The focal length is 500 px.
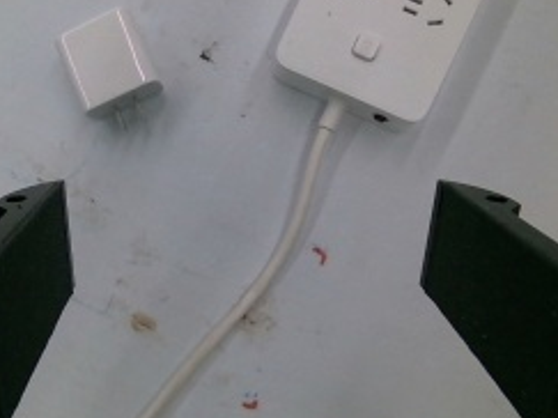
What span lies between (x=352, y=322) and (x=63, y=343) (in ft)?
0.573

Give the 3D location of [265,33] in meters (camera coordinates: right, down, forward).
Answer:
(-0.009, -0.105, 0.298)

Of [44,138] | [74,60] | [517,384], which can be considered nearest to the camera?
[517,384]

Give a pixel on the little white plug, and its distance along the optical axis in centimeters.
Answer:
(109, 60), 26.8 centimeters

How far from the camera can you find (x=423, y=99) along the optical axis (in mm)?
273

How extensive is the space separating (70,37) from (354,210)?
191 millimetres

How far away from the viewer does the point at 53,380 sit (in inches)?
11.41

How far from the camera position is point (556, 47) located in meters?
0.305

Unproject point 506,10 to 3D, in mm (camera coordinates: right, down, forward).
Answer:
(127, -113, 304)

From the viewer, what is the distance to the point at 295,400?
0.971ft

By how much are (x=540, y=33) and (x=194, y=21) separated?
0.198 metres

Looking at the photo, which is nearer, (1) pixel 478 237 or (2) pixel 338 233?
(1) pixel 478 237

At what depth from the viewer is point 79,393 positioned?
291 mm

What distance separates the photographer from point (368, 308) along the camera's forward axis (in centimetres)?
29.8

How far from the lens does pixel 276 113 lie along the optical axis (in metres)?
0.298

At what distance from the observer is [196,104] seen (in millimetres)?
296

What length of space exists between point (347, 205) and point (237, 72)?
10.2 cm

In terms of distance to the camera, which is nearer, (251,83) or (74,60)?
(74,60)
